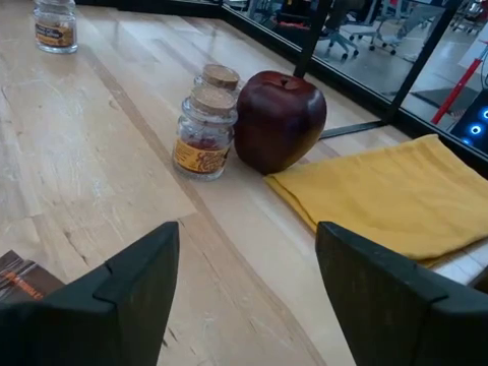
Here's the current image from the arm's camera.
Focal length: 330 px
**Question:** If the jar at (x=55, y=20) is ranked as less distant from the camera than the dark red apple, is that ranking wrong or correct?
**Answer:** wrong

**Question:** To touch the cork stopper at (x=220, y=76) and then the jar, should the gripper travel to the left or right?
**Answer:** left

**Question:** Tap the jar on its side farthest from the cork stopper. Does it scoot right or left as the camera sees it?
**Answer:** right

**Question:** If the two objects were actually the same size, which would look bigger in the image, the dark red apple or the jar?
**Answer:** the dark red apple

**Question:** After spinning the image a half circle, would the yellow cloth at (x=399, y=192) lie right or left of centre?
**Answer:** left

